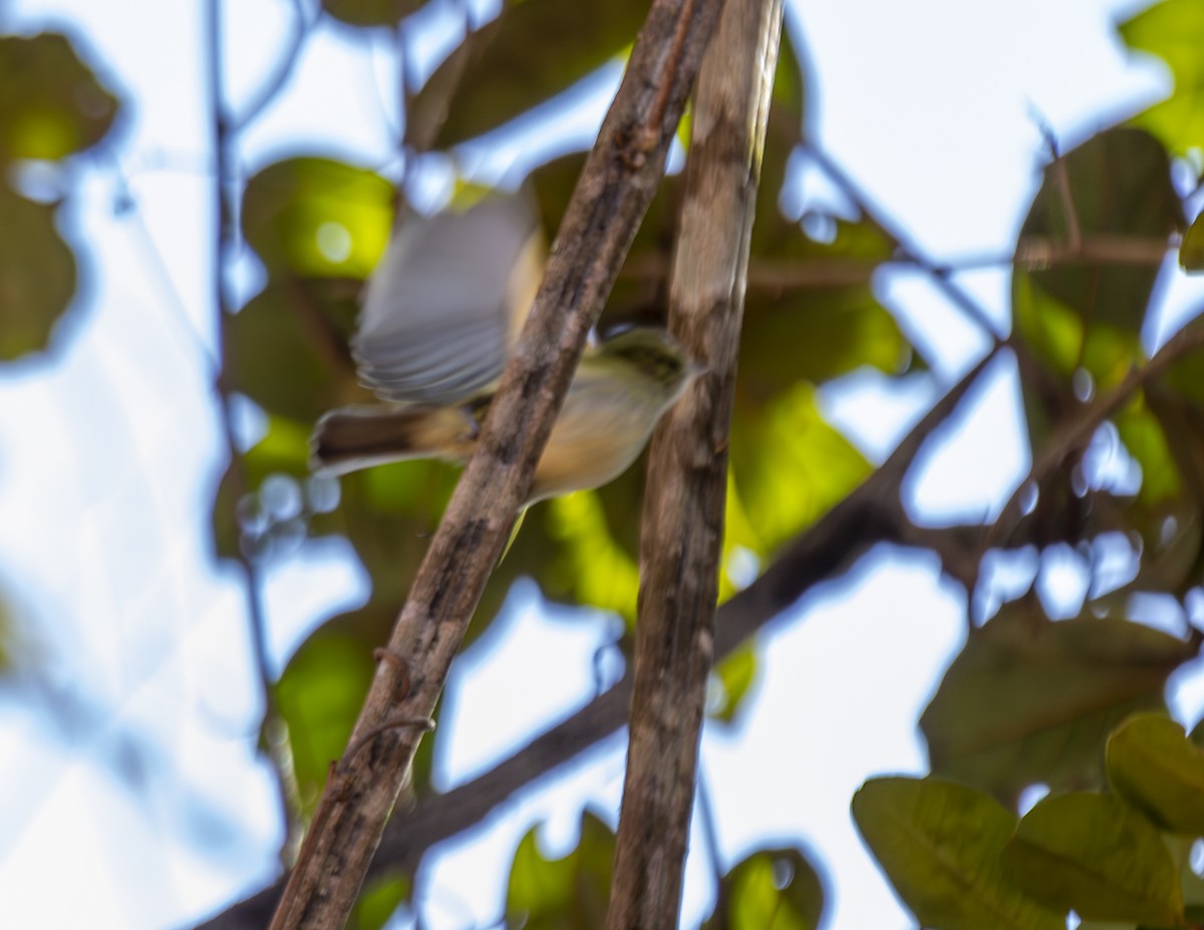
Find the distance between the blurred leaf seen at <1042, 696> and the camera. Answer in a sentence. The camera is separated from the blurred leaf seen at <1042, 696> by 50.2 centimetres.
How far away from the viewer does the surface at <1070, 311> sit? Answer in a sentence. The surface at <1070, 311> sits 56.9 centimetres from the camera.
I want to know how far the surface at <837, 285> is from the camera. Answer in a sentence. The distance between the lens and the surface at <837, 285> is 60.1 centimetres.
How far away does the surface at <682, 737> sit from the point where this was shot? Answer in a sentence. The surface at <682, 737> sits 44.4 centimetres from the camera.
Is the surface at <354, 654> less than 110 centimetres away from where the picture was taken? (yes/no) yes
